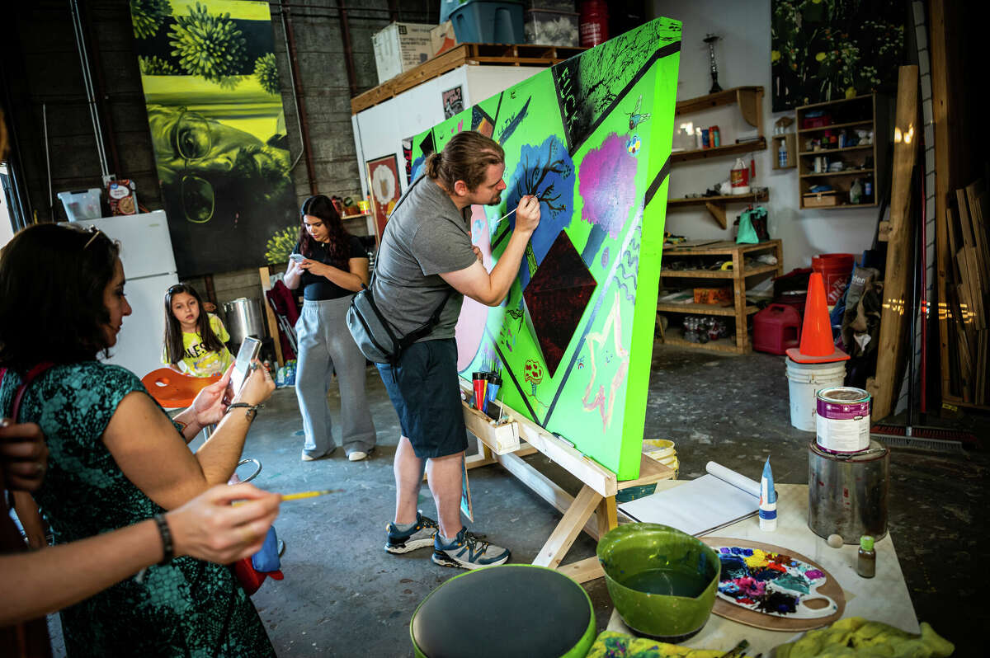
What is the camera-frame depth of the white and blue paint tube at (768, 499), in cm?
151.3
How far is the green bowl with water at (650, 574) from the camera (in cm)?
122.6
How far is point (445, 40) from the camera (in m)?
5.953
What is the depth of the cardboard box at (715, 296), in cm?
593.8
